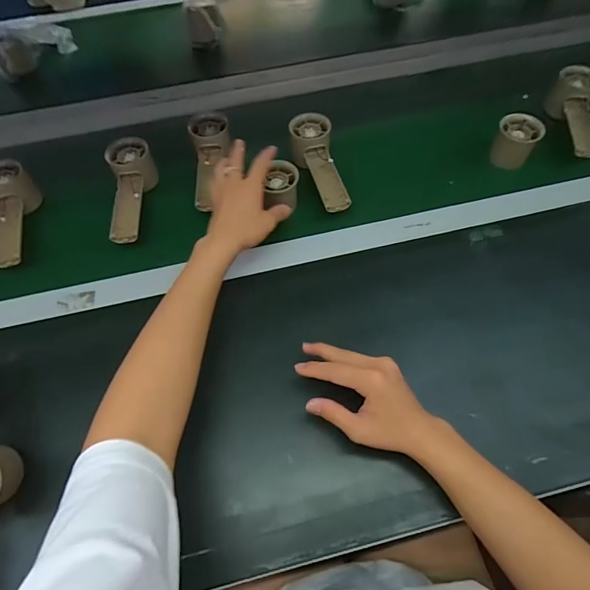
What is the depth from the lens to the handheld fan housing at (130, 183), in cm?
53.1
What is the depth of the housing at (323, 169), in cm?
53.9
